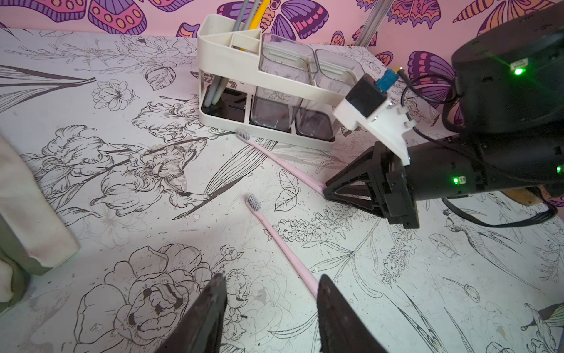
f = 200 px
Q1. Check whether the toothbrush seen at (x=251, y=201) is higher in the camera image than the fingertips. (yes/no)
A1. Yes.

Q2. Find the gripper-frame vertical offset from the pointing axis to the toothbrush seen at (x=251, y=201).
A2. The TCP, moving up or down in the gripper's frame to center on the toothbrush seen at (x=251, y=201), needs to go 45 millimeters down.

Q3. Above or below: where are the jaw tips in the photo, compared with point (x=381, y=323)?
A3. In the photo, the jaw tips are above point (x=381, y=323).

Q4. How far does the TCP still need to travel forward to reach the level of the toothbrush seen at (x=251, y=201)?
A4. Projected onto the approach axis, the distance from the fingertips to the toothbrush seen at (x=251, y=201) comes to 131 millimeters.

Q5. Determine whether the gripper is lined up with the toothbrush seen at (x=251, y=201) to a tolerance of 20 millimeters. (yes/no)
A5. No

